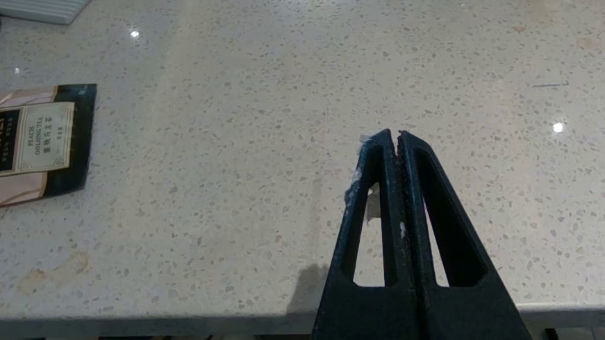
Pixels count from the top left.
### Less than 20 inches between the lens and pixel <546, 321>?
yes

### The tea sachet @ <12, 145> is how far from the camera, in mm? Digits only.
309

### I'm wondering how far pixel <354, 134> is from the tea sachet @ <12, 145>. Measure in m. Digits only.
0.217

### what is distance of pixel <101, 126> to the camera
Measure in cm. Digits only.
31.7

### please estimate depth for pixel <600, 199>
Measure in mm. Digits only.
244

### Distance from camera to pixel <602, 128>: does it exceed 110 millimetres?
yes

